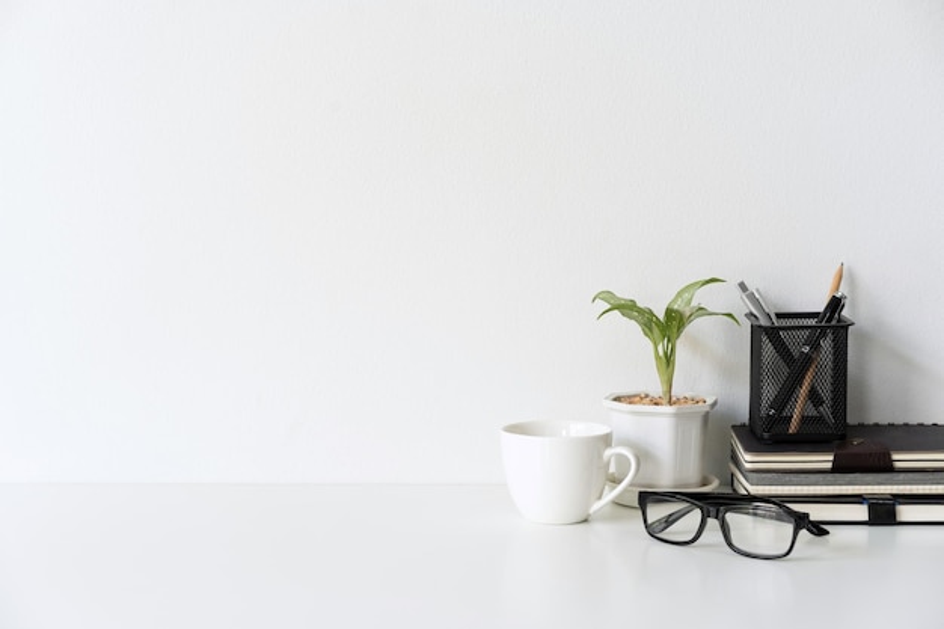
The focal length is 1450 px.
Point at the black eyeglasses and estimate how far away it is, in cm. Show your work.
Location: (733, 519)
Opposite edges: (640, 509), (828, 533)
Apparent size = √((828 - 640)² + (533 - 509)²) = 190 px
Physical size ≈ 14.4 cm
Distance = focal length · physical size / apparent size = 1450 · 14.4 / 190 = 109.9 cm
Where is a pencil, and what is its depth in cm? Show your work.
Location: (813, 364)
Opposite edges: (792, 433), (842, 263)
Apparent size = √((842 - 792)² + (433 - 263)²) = 177 px
Physical size ≈ 14.4 cm
Distance = focal length · physical size / apparent size = 1450 · 14.4 / 177 = 118.0 cm
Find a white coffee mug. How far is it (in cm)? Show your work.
Location: (561, 468)
Opposite edges: (504, 465), (635, 472)
Apparent size = √((635 - 504)² + (472 - 465)²) = 131 px
Physical size ≈ 10.2 cm
Distance = focal length · physical size / apparent size = 1450 · 10.2 / 131 = 112.9 cm
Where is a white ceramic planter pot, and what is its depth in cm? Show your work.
Location: (662, 441)
Opposite edges: (603, 405), (703, 466)
Apparent size = √((703 - 603)² + (466 - 405)²) = 117 px
Physical size ≈ 9.5 cm
Distance = focal length · physical size / apparent size = 1450 · 9.5 / 117 = 117.7 cm
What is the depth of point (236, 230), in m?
1.28
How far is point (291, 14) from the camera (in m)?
1.26
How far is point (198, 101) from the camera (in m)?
1.27
